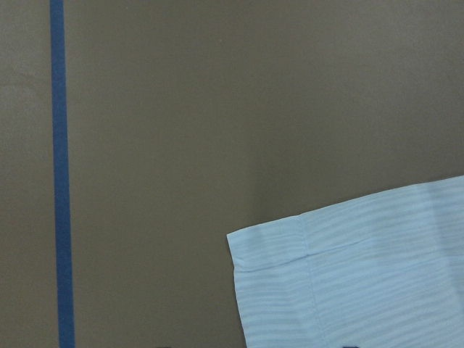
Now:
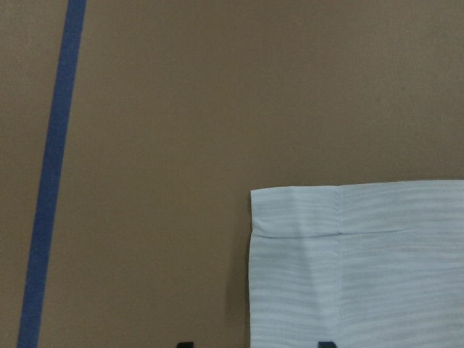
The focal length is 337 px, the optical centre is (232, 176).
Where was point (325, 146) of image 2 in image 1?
[281, 183]
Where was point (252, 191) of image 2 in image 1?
[228, 235]
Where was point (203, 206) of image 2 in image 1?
[188, 256]
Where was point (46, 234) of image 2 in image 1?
[67, 305]
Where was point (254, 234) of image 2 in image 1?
[236, 271]
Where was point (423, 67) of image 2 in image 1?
[352, 95]
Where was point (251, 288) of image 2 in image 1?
[242, 317]
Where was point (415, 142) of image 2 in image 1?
[358, 162]
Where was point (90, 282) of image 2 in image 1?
[109, 338]
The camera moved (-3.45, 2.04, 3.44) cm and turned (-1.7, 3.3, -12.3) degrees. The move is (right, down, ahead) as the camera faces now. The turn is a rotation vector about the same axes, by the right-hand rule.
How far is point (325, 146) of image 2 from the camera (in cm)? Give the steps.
Match in image 1: (281, 183)
Lens distortion: small
Corrected for the turn = (281, 183) rotated by (1.7, -3.3, 12.3) degrees = (260, 181)
Parallax in x = 260 − 325 = -65 px
Pixels from centre = 260 − 232 = 28 px
Depth = (focal length × move right − pixels from centre × move ahead) ÷ parallax = (337 × (-3.45) − 28 × 3.44) ÷ (-65) = (-1162.65 − 96.32) ÷ (-65) = -1258.97 ÷ (-65) = 19.4 cm
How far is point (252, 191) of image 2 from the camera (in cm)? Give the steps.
Match in image 1: (228, 235)
Lens distortion: small
Corrected for the turn = (228, 235) rotated by (1.7, -3.3, 12.3) degrees = (197, 221)
Parallax in x = 197 − 252 = -55 px
Pixels from centre = 197 − 232 = -35 px
Depth = (focal length × move right − pixels from centre × move ahead) ÷ parallax = (337 × (-3.45) − (-35) × 3.44) ÷ (-55) = (-1162.65 − (-120.4)) ÷ (-55) = -1042.25 ÷ (-55) = 18.9 cm
